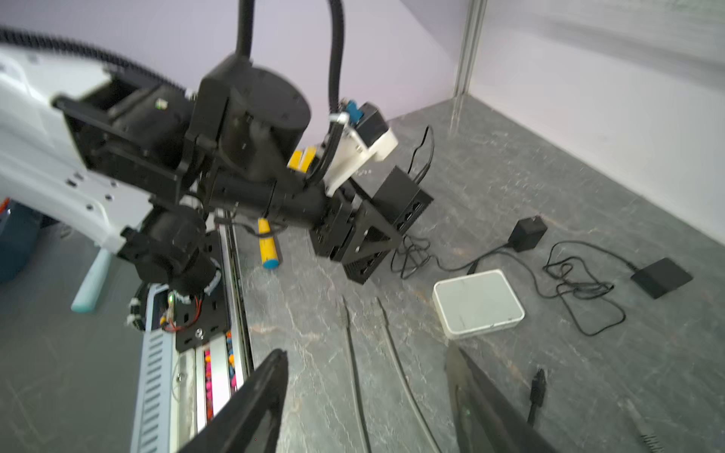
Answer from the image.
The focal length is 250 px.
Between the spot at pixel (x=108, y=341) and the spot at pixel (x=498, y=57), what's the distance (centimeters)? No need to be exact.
~95 centimetres
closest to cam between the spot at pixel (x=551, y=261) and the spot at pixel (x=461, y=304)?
It looks like the spot at pixel (x=461, y=304) is nearer.
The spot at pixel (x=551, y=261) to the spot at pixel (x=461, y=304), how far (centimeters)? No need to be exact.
Estimated: 17 centimetres.
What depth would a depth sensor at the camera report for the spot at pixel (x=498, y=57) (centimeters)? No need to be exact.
Close to 66 centimetres.
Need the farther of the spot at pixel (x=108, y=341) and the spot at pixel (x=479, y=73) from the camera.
It's the spot at pixel (x=479, y=73).
